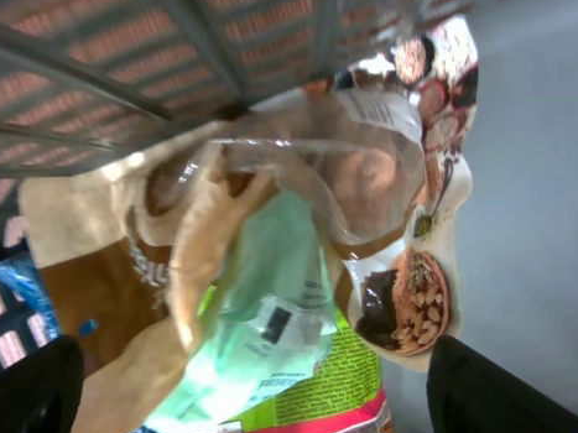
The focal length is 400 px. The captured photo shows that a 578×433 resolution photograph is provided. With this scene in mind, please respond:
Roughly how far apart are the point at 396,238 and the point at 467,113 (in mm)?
69

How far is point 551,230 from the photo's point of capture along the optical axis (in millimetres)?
223

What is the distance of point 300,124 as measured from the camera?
15.5 centimetres

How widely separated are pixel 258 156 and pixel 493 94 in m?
0.141

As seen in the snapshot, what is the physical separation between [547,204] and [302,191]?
156 millimetres

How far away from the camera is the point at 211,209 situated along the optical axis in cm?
12.6

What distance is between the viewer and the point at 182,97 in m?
0.152

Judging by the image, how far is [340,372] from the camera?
19.8cm

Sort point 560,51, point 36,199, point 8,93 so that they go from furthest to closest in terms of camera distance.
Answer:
point 560,51 > point 36,199 > point 8,93

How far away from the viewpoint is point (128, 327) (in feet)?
0.591

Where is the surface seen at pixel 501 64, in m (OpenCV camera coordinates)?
(0.104, -0.075, 0.208)

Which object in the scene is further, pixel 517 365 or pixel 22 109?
pixel 517 365

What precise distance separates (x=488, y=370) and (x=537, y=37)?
0.632 feet

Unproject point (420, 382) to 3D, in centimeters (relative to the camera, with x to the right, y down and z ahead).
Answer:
(2.9, 3.7, 9.2)

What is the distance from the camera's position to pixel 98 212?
19.6 cm

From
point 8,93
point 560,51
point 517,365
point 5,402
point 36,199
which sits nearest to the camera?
point 5,402

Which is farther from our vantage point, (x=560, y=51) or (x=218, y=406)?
(x=560, y=51)

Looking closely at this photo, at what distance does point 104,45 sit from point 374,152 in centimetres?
8.9

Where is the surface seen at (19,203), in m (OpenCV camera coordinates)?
(-0.134, -0.006, 0.186)

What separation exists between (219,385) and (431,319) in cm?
6.6

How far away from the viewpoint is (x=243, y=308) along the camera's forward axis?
0.111 metres

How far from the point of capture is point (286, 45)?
141mm
